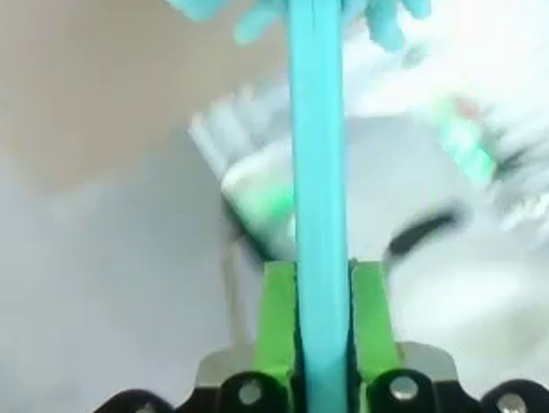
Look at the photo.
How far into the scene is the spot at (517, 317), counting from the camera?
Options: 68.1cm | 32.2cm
32.2cm

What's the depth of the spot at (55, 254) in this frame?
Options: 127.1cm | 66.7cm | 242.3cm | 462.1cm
127.1cm

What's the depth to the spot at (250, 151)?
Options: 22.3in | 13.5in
22.3in

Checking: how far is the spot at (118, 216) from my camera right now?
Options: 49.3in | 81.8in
49.3in

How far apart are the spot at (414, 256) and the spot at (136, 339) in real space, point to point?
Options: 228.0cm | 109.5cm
109.5cm

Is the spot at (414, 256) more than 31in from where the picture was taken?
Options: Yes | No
No

